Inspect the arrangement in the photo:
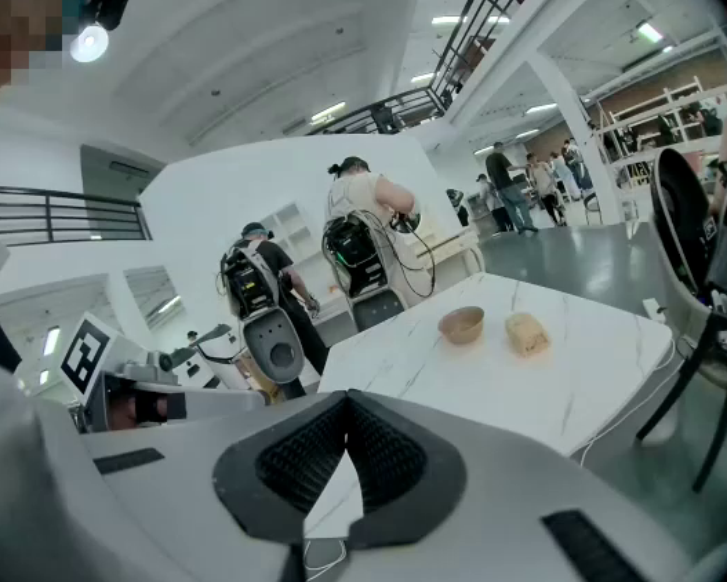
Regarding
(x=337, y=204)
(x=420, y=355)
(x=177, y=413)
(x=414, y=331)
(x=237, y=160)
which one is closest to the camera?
(x=177, y=413)

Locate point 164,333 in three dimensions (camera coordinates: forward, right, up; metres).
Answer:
(2.404, -3.081, -0.679)

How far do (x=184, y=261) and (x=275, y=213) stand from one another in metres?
1.503

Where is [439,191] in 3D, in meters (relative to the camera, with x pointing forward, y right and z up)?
(2.408, 0.972, 1.256)

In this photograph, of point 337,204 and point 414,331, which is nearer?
point 414,331

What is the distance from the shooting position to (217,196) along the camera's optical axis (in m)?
2.170

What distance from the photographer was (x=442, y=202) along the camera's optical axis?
2.422 m

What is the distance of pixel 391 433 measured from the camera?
0.072m

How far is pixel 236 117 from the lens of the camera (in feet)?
12.018

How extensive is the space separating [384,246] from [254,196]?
2.139 m

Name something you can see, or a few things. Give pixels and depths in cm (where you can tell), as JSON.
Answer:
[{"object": "sponge", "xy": [527, 335], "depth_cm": 31.7}, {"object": "bowl", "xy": [461, 327]}]

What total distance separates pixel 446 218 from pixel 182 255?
3.520 meters

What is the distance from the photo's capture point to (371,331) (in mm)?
804

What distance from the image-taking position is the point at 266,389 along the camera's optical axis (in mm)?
2033

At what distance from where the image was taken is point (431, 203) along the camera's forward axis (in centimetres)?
241.6

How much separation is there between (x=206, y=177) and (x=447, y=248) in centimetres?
314.7

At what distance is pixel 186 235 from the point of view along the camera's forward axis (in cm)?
219.4

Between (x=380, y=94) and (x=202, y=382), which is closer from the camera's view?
(x=202, y=382)
